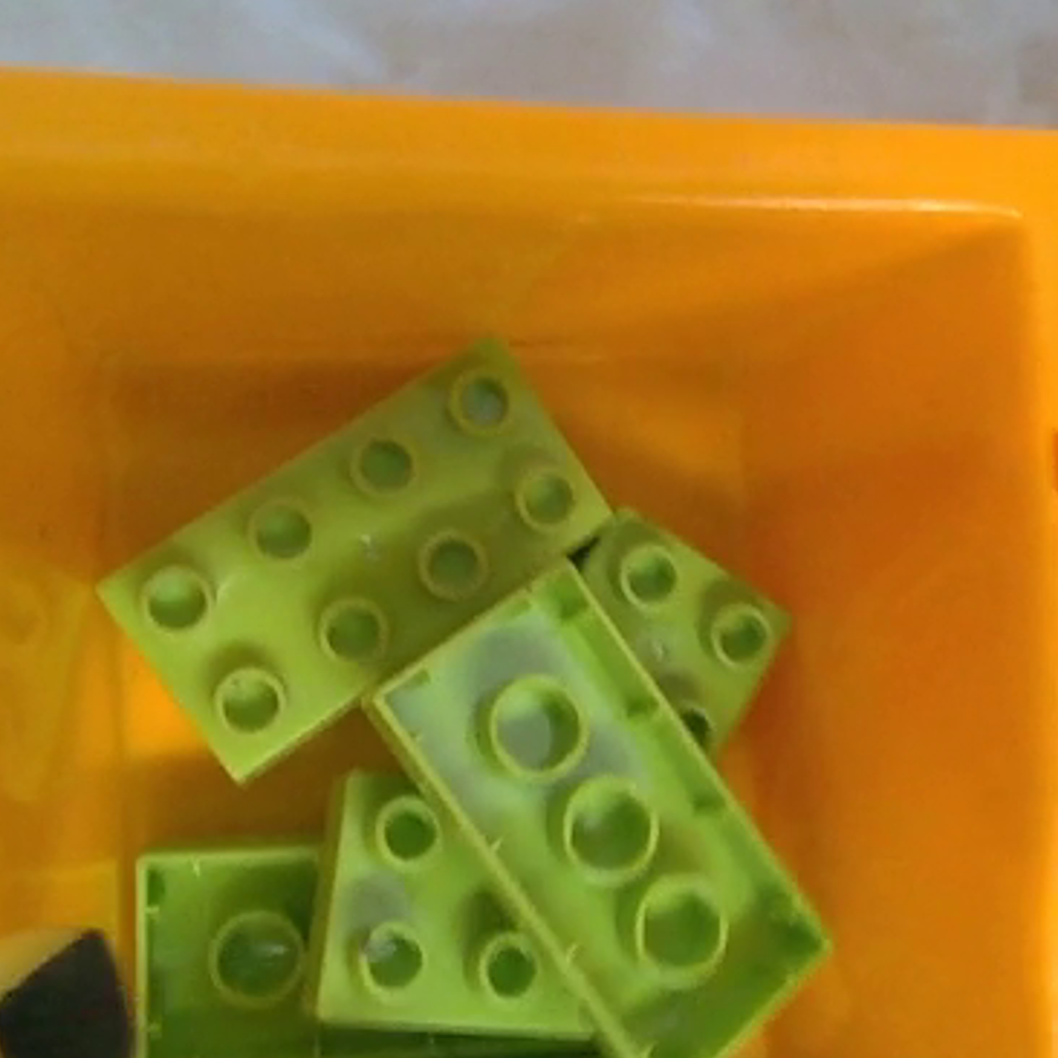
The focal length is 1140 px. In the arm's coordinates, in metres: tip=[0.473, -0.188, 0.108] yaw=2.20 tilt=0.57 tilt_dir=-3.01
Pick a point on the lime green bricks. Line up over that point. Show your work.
Lime green bricks: pixel (524, 744)
Spot straight below the gripper: (490, 873)
Error right in the image ≈ 0.005 m
Error up in the image ≈ 0.016 m
Image right, in the arm's axes = (cos(yaw), sin(yaw)) = (cos(2.20), sin(2.20)) = (-0.589, 0.808)
Image up, in the arm's axes = (-sin(yaw), cos(yaw)) = (-0.808, -0.589)
Move = error right × image right + error up × image up = 0.005 × (-0.589, 0.808) + 0.016 × (-0.808, -0.589) = (-0.016, -0.005) m
Goal = tip + move = (0.473, -0.188) + (-0.016, -0.005) = (0.457, -0.193) m
Distance to move = √((-0.016)² + (-0.005)²) = 0.017 m
Already lined up (within 0.02 m)? 0.017 < 0.02, so yes
